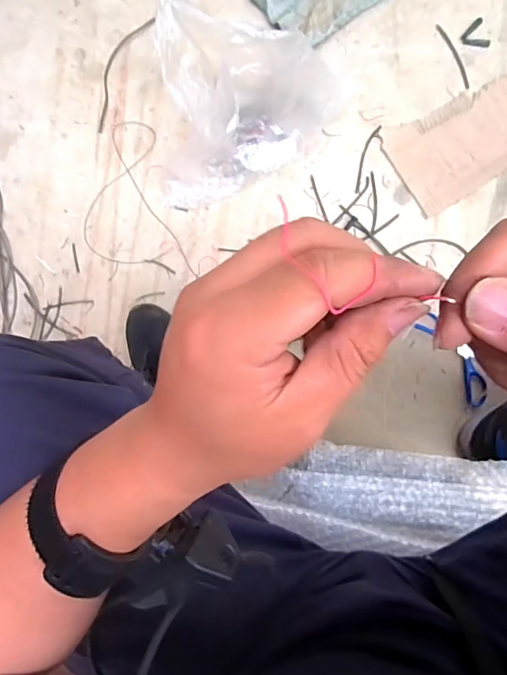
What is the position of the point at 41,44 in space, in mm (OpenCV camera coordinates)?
(-380, -525, 777)

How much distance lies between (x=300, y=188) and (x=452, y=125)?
0.257 metres

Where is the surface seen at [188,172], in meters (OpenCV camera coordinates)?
(-0.104, -0.264, 0.711)

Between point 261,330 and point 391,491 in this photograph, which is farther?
point 391,491

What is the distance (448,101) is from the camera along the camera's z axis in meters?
0.723

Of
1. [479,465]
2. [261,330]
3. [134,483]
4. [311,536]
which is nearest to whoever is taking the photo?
[261,330]

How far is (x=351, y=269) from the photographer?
0.143 metres

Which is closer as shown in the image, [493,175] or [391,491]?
[391,491]

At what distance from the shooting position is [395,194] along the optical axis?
0.734 meters

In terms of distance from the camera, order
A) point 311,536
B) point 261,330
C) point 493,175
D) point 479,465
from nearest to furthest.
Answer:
point 261,330
point 311,536
point 479,465
point 493,175

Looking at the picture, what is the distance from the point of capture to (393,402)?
753 millimetres

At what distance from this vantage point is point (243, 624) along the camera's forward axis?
33.2cm

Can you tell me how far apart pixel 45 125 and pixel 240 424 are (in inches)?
32.76

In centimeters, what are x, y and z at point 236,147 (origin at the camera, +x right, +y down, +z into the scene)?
(-2.8, -30.3, 70.9)

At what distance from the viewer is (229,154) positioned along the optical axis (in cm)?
71.2

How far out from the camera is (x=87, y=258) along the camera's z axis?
77.3 centimetres

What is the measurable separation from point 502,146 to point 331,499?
60.2 cm

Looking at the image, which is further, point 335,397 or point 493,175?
point 493,175

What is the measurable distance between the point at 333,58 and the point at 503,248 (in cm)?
72.1

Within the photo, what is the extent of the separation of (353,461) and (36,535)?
1.276ft

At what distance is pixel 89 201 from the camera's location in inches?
30.71

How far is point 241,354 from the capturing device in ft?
0.476

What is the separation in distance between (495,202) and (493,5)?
31.6cm
